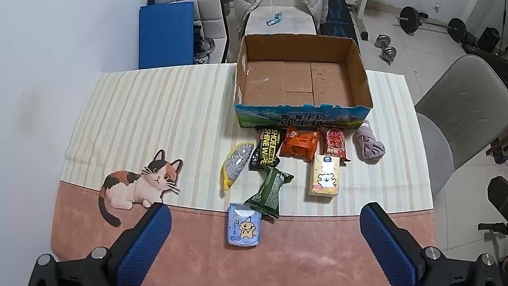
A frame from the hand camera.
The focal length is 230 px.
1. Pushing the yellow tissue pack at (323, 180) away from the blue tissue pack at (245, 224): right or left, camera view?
right
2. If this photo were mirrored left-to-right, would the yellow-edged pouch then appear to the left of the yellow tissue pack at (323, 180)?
no
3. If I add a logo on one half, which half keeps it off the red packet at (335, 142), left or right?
left
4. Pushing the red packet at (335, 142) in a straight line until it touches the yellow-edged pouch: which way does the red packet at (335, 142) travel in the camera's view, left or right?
left
